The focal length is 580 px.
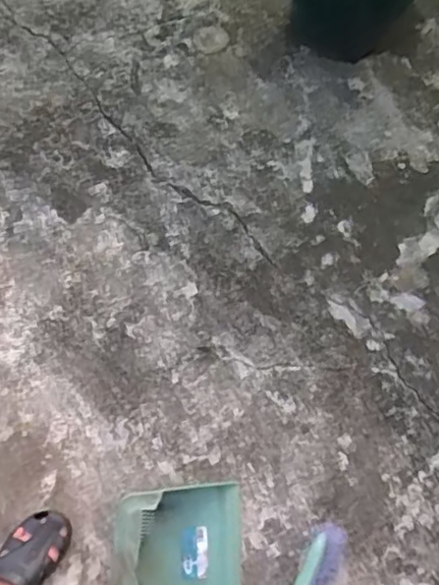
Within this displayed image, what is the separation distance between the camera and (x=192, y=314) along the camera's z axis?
123.4cm

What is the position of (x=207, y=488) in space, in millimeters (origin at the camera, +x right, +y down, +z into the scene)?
(-22, 365, 1096)

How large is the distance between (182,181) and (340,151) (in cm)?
38.1

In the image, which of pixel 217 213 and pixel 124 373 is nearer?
pixel 124 373

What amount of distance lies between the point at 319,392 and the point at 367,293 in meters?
0.24

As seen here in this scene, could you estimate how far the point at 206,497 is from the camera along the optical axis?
1.09m

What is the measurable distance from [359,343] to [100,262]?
0.58m

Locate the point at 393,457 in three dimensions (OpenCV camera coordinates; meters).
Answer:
(0.339, 0.321, 1.148)

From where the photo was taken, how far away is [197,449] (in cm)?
114.7

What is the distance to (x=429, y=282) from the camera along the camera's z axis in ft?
4.13

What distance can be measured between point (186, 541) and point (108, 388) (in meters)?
0.32

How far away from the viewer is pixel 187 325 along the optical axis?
1227mm

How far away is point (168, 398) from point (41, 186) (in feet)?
1.86

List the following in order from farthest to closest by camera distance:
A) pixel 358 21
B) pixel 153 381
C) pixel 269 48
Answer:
pixel 269 48, pixel 358 21, pixel 153 381

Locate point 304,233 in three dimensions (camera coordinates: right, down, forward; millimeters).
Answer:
(191, -133, 1299)

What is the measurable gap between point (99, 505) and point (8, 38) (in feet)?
3.72

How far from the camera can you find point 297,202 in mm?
1323

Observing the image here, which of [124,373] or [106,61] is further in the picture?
[106,61]

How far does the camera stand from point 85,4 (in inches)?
58.46

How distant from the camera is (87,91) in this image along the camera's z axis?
140.3 cm

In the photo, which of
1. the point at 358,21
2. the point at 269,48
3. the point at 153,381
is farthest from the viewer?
the point at 269,48

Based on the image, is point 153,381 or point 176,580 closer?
point 176,580

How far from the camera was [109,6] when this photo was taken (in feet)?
4.87
